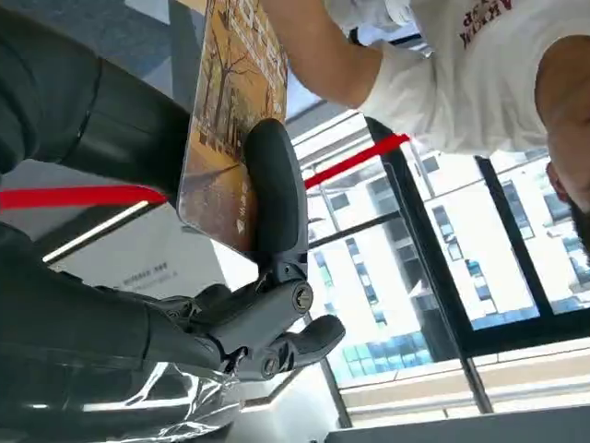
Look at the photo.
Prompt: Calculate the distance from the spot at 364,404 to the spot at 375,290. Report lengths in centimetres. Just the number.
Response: 113.9

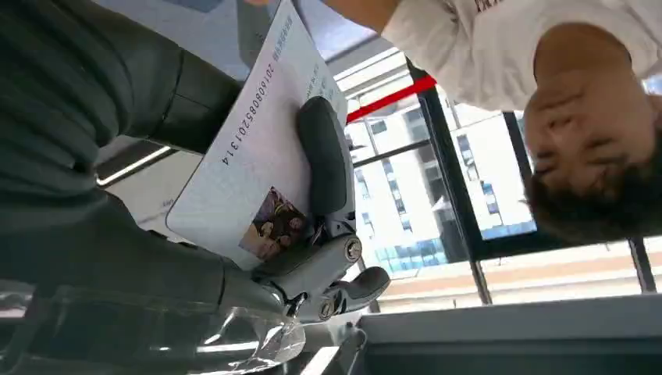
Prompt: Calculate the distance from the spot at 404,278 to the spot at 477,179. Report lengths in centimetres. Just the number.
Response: 145.1

